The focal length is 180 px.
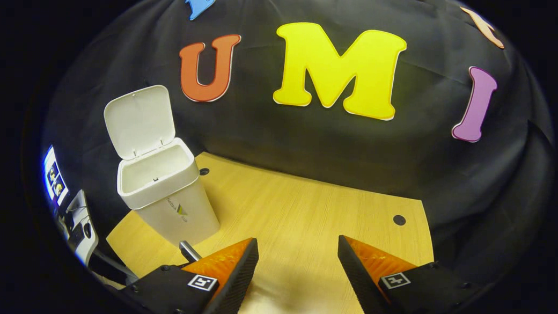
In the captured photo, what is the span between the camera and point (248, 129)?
2.171 feet

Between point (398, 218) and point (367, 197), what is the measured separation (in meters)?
0.18

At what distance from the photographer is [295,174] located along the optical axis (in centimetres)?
74.1

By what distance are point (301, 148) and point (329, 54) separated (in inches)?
15.09

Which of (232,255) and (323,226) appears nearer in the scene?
(232,255)

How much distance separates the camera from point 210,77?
1.961 ft

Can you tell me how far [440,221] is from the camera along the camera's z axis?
522 mm

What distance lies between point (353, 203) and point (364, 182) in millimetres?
102

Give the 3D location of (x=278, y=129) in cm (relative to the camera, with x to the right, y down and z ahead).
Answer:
(-0.4, -11.3, 60.9)

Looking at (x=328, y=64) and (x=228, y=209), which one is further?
(x=228, y=209)

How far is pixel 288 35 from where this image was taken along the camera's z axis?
0.40 m

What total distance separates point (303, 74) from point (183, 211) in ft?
1.75

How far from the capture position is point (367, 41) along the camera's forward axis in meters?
0.32

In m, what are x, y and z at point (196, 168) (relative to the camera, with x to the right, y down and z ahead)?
(-0.191, 0.027, 0.366)

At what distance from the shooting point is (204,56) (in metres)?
0.56

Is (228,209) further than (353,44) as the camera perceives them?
Yes

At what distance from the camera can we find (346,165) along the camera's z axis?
0.59m

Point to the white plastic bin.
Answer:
[161,190]
